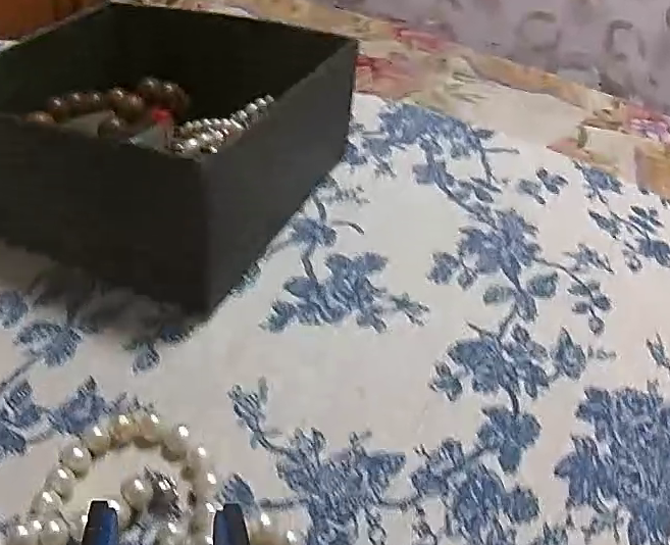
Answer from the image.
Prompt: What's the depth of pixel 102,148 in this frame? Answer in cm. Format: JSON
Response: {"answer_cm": 16.7}

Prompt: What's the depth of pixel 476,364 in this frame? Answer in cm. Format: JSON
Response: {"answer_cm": 19.6}

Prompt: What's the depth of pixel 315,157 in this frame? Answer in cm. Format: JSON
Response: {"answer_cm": 24.3}

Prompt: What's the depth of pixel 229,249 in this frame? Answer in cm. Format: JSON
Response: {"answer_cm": 19.2}

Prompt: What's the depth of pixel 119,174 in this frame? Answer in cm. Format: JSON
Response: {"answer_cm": 17.0}

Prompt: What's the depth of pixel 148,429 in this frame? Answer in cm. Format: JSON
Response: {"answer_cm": 15.7}

